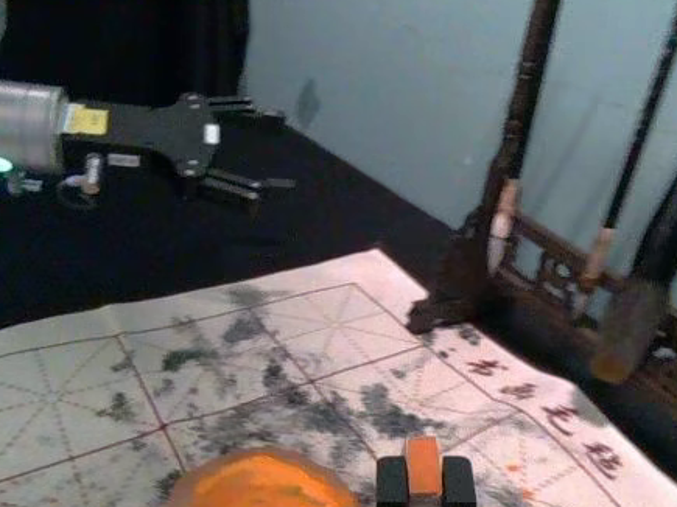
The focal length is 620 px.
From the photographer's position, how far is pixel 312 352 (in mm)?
441

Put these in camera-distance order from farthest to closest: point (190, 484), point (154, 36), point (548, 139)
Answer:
point (154, 36)
point (548, 139)
point (190, 484)

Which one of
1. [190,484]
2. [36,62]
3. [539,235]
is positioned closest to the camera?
[190,484]

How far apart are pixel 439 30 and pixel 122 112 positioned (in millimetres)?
350

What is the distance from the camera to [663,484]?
0.343 metres

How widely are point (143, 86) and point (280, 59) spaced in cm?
22.8

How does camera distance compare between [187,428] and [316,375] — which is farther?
[316,375]

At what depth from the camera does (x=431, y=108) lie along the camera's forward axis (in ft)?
2.165

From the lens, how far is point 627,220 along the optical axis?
47.5cm

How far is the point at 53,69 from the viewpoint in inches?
36.29

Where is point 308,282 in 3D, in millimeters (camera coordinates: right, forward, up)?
(-24, 527, -25)

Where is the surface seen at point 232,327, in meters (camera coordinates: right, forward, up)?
(-0.077, 0.461, -0.055)

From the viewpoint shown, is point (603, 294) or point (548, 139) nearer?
point (603, 294)

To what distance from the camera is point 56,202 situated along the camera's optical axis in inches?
24.18

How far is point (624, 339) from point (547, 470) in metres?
0.090

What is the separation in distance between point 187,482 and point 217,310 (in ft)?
0.603

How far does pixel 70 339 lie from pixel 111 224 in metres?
0.180

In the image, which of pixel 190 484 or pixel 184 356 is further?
pixel 184 356

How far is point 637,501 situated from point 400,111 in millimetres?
493

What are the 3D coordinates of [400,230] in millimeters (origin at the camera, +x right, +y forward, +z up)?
(65, 634, 23)

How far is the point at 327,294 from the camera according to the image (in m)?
0.512

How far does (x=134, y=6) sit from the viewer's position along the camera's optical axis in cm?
93.5

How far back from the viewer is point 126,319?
45.9cm
